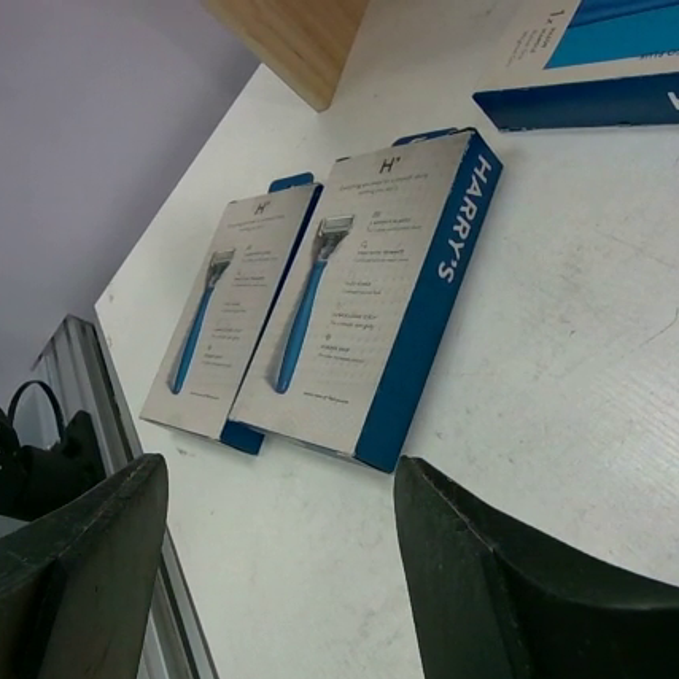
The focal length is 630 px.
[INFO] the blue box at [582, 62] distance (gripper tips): 273 millimeters
